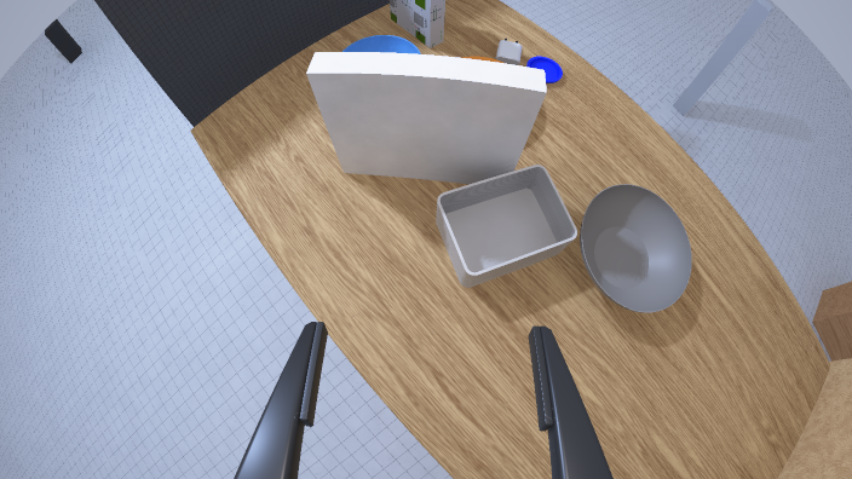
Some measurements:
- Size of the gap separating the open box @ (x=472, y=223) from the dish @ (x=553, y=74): 19.6cm
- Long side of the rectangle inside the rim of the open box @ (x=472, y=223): 13.2cm
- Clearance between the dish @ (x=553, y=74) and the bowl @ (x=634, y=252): 21.5cm
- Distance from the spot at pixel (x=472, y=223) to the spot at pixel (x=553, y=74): 30.8cm
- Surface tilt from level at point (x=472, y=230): 0°
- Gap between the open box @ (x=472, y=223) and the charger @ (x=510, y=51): 21.8cm
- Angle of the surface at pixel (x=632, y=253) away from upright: 90°
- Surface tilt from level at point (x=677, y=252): 57°
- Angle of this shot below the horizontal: 70°
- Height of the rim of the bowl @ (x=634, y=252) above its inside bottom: 4.9cm
